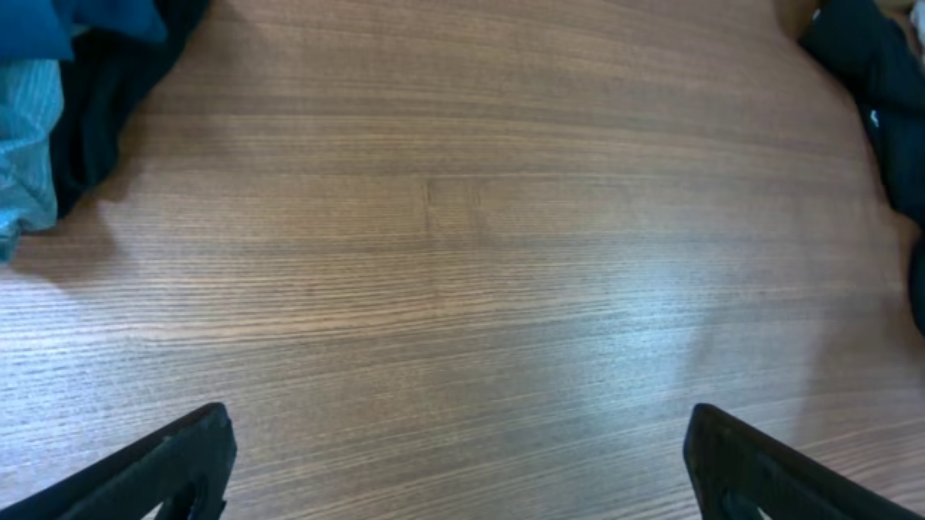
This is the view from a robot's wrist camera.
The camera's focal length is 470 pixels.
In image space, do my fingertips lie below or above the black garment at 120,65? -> Below
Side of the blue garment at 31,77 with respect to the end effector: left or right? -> Left
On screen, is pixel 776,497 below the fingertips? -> Yes
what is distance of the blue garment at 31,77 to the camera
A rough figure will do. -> Roughly 8 inches
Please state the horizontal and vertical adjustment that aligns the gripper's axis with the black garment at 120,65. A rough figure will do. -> Left 7 inches; up 2 inches
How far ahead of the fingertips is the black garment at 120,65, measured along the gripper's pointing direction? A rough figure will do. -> Roughly 7 inches
